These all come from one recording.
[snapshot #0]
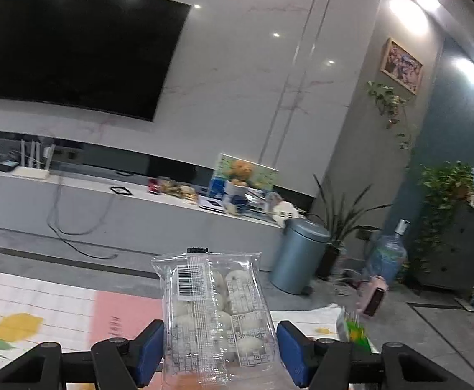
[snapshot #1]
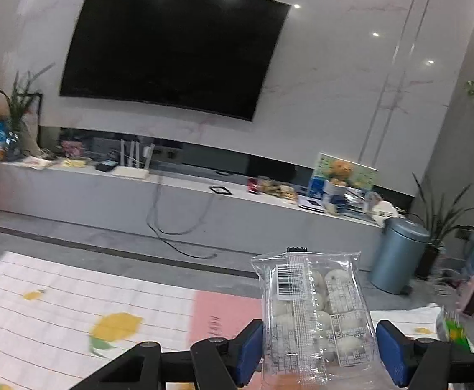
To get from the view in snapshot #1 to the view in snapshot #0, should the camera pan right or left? right
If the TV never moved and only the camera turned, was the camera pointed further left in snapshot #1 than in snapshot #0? yes
